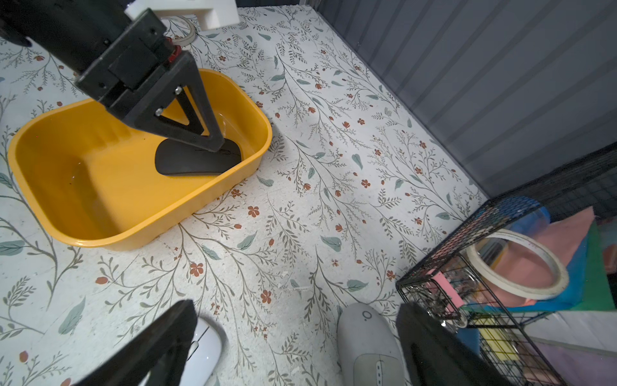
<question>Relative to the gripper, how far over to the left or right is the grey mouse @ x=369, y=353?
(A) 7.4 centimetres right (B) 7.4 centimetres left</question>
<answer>A</answer>
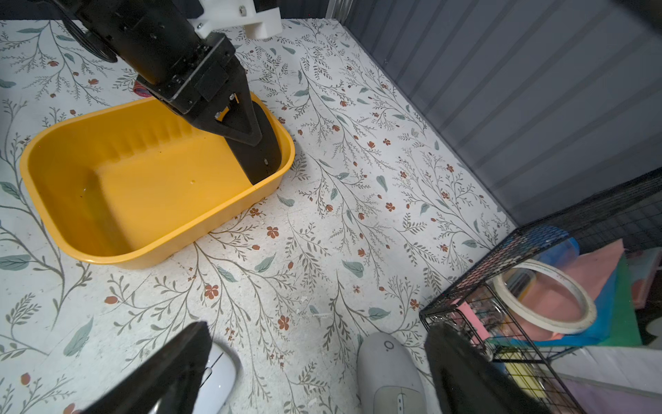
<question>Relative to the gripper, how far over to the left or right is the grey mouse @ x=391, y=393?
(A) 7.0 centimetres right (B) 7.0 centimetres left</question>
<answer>A</answer>
